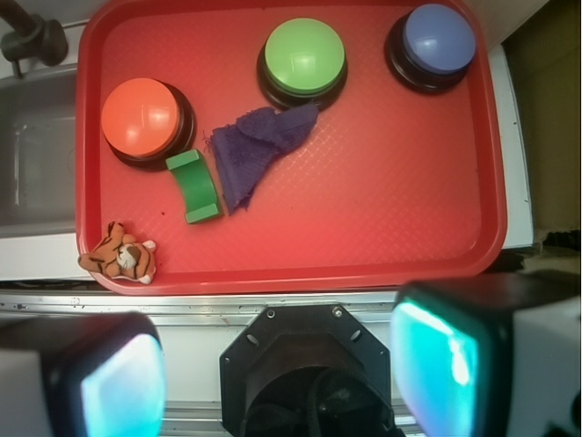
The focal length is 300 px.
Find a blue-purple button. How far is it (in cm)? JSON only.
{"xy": [436, 41], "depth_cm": 26.6}
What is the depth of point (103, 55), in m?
0.289
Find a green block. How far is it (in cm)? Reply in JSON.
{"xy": [195, 185], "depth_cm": 27.1}
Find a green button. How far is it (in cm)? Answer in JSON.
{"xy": [305, 59], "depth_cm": 25.6}
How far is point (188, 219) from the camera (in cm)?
25.5
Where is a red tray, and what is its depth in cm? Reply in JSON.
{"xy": [382, 219], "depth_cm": 28.7}
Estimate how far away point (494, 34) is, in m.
0.280
